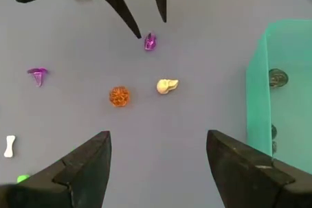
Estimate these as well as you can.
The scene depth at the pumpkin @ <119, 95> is 0.25 metres.
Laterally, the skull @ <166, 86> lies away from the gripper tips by 0.02 metres to the right.
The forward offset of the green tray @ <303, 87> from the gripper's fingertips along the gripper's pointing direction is 0.14 metres.
